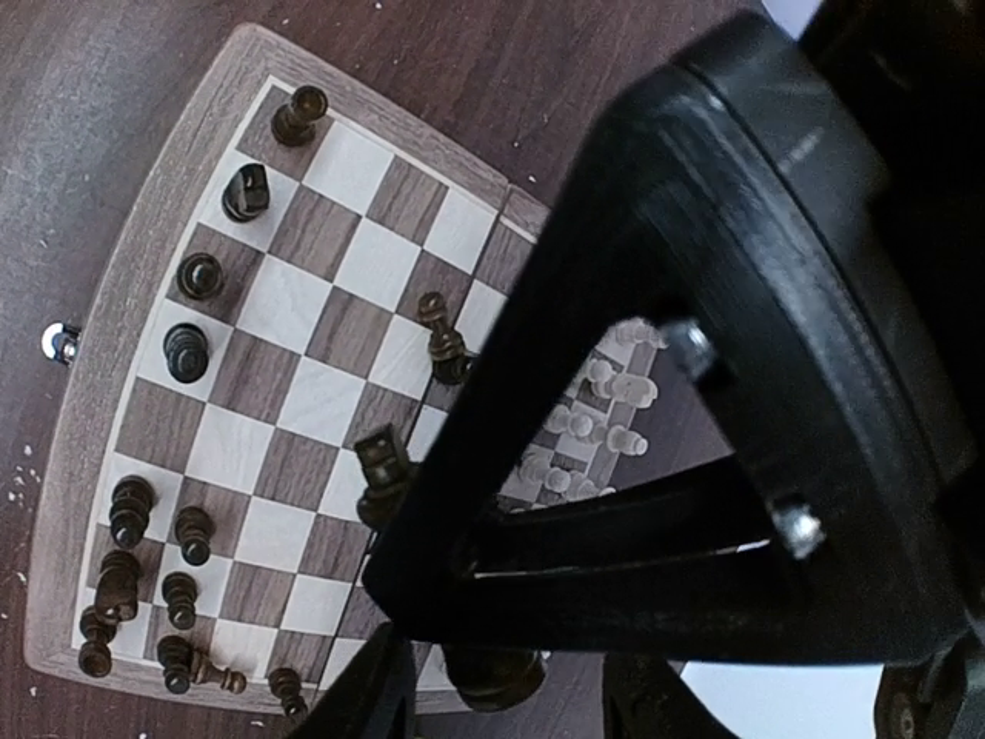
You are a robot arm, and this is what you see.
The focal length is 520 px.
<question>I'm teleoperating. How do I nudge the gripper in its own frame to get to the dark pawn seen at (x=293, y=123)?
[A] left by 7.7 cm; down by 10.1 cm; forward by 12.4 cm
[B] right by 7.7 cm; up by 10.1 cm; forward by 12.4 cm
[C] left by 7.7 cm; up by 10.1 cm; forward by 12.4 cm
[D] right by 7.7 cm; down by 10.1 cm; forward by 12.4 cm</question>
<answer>C</answer>
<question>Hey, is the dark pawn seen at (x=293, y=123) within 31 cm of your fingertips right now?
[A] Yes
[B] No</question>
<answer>A</answer>
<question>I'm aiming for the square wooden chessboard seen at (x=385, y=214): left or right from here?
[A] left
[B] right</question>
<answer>A</answer>
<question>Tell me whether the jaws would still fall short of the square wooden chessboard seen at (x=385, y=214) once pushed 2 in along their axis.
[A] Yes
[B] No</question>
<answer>A</answer>
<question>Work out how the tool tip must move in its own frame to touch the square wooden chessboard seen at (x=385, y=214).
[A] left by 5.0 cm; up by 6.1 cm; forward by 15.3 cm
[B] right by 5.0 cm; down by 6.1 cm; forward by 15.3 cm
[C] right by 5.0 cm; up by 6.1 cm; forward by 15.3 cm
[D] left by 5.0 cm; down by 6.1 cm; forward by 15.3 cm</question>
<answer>A</answer>
